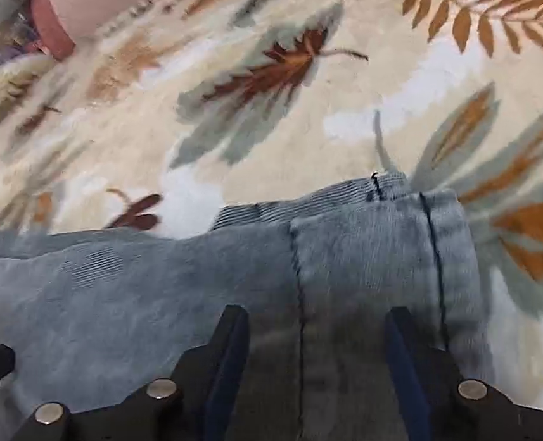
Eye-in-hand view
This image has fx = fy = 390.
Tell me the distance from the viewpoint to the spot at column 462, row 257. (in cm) 11.3 cm.
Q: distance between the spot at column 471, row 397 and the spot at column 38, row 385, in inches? 7.9 in.
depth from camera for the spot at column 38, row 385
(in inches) 6.6 in.
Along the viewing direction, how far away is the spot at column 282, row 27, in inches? 11.5 in.
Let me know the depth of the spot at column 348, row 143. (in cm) 19.1 cm.
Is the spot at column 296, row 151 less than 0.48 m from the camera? Yes.
